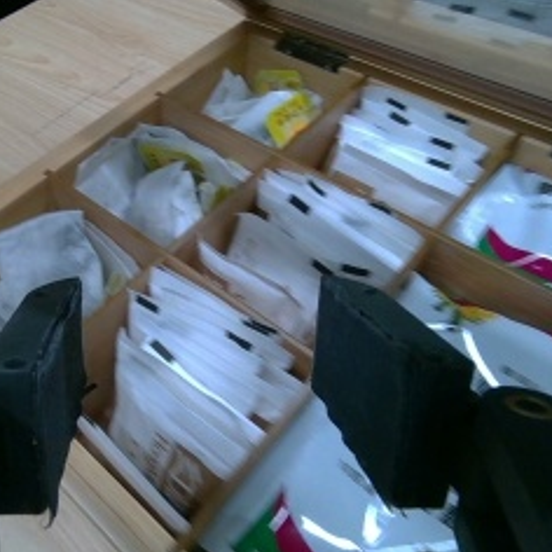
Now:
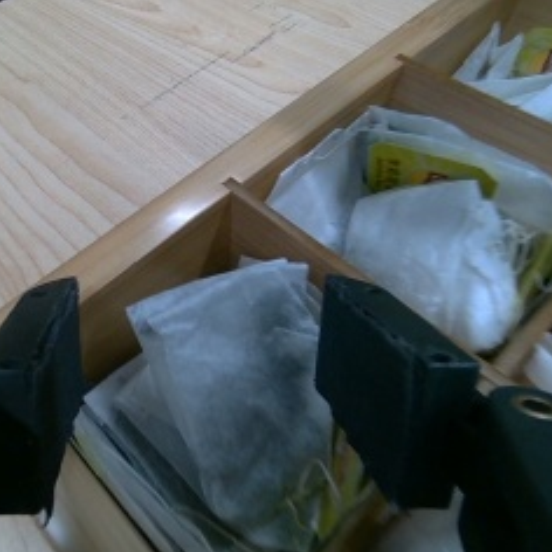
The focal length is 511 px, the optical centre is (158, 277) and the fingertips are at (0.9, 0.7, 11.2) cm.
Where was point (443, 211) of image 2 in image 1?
[164, 179]
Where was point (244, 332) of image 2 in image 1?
[48, 248]
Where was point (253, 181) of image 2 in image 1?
[62, 171]
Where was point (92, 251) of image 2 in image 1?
out of view
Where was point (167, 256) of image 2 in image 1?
[11, 214]
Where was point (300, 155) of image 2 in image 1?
[90, 154]
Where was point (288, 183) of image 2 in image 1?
[89, 172]
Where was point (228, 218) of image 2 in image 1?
[51, 194]
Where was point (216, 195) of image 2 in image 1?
[38, 179]
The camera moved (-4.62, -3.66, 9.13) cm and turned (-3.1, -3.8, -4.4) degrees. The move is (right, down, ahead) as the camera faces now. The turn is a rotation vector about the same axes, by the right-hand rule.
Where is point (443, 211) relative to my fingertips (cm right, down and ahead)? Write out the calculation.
In image 1: (164, 179)
Lens distortion: small
With the camera's turn undone = (164, 179) rotated by (3.1, 3.8, 4.4) degrees = (207, 152)
Shift in x = 207 - 443 = -236 px
Pixels from centre = 207 - 158 = 49 px
Depth = (focal length * move right - pixels from centre * move ahead) / shift = (511 * (-4.62) - 49 * 9.13) / (-236) = (-2360.82 - 447.37) / (-236) = -2808.19 / (-236) = 11.9 cm
Right of the camera = (x - centre x) * depth / focal length = (443 - 158) * 11.9 / 511 = 6.6 cm
Down from the camera = (y - centre y) * depth / focal length = (211 - 277) * 11.9 / 511 = -1.5 cm
From the fingertips = (right, down, depth) - fingertips = (6.6, -1.5, 11.9) - (0.9, 0.7, 11.2) = (5.7, -2.2, 0.7) cm
Between the fingers? no
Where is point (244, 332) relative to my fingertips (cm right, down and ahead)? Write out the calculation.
In image 1: (48, 248)
Lens distortion: small
With the camera's turn undone = (48, 248) rotated by (3.1, 3.8, 4.4) degrees = (86, 214)
Shift in x = 86 - 244 = -158 px
Pixels from centre = 86 - 158 = -72 px
Depth = (focal length * move right - pixels from centre * move ahead) / shift = (511 * (-4.62) - (-72) * 9.13) / (-158) = (-2360.82 - (-657.36)) / (-158) = -1703.46 / (-158) = 10.8 cm
Right of the camera = (x - centre x) * depth / focal length = (244 - 158) * 10.8 / 511 = 1.8 cm
Down from the camera = (y - centre y) * depth / focal length = (332 - 277) * 10.8 / 511 = 1.2 cm
From the fingertips = (right, down, depth) - fingertips = (1.8, 1.2, 10.8) - (0.9, 0.7, 11.2) = (0.9, 0.5, -0.4) cm
Between the fingers? yes
